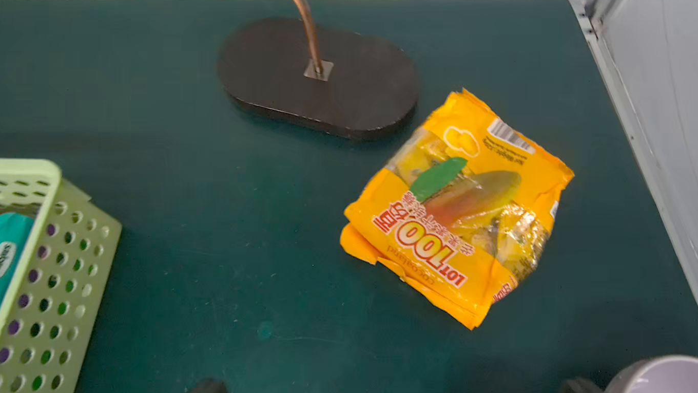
Q: Hey, how wide's the yellow candy packet? A rough figure will do.
A: 15 cm.
